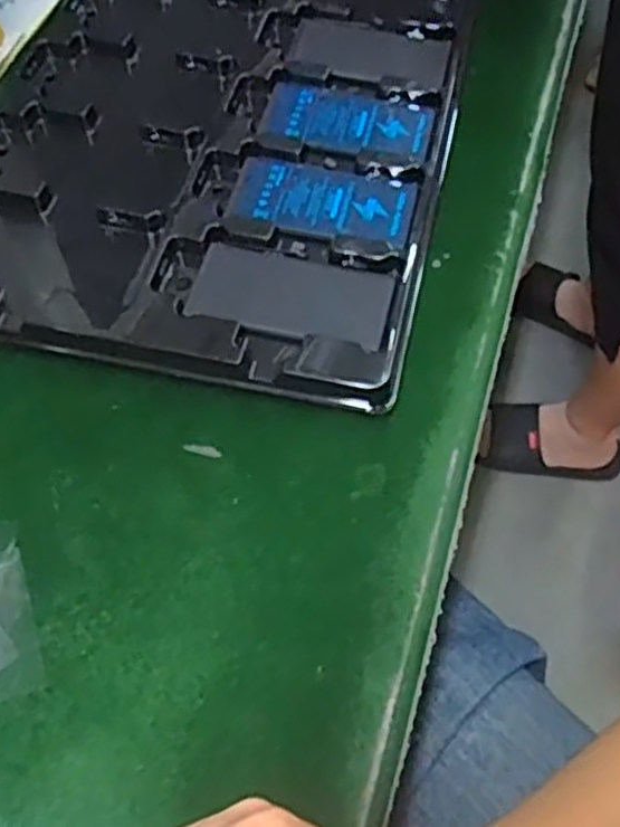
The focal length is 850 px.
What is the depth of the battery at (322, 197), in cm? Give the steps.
Edges: (235, 186), (412, 220)
True size ≈ 8.7 cm
Apparent size = √((412 - 235)² + (220 - 186)²) = 180 px
Distance from the camera = focal length · true size / apparent size = 850 · 8.7 / 180 = 41.1 cm
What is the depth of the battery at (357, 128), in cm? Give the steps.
Edges: (266, 106), (430, 138)
True size ≈ 8.7 cm
Apparent size = √((430 - 266)² + (138 - 106)²) = 167 px
Distance from the camera = focal length · true size / apparent size = 850 · 8.7 / 167 = 44.3 cm
